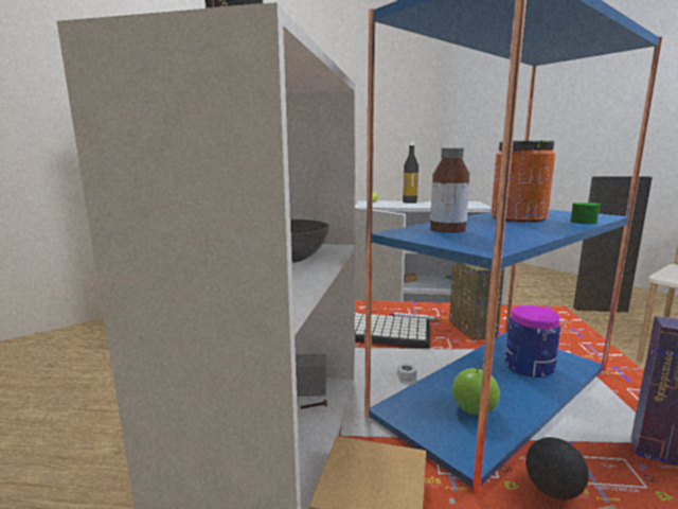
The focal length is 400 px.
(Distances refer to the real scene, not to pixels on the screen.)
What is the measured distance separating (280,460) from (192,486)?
10.4cm

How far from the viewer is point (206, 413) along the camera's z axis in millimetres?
374

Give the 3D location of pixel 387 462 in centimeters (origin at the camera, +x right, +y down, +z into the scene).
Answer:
(5.8, 25.0, 48.3)

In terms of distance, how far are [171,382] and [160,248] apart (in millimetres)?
128

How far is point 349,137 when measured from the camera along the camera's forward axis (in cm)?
61.2

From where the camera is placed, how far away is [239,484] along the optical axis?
38.7 cm

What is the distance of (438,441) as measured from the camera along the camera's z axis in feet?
1.82

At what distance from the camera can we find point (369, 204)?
54.5 cm

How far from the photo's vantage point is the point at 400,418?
603mm

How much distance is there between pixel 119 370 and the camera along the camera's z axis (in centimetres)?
38.3

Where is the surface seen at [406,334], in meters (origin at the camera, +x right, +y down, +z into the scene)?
(0.146, 0.173, 0.872)

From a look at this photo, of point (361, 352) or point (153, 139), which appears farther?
point (361, 352)

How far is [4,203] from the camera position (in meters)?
2.29

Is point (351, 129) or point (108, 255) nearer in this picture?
point (108, 255)

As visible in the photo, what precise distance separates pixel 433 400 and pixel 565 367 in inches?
11.14

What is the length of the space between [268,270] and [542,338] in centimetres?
55.6

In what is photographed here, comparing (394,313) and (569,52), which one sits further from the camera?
(394,313)

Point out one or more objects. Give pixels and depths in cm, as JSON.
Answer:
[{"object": "nut", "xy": [407, 372], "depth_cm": 72.0}, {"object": "bottle", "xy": [449, 193], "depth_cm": 54.2}, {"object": "jar", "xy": [527, 180], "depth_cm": 61.3}]
